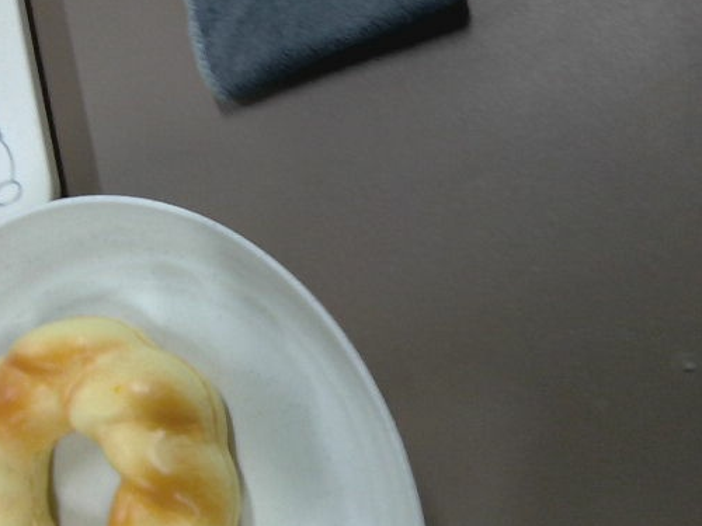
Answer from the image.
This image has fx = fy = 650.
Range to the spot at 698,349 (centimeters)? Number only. 22.4
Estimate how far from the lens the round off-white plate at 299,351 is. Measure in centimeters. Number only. 19.6
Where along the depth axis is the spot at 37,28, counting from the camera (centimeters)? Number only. 34.9
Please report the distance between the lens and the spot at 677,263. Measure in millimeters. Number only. 228
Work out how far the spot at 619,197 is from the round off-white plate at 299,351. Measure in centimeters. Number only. 13.2
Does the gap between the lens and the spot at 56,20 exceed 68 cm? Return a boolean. False
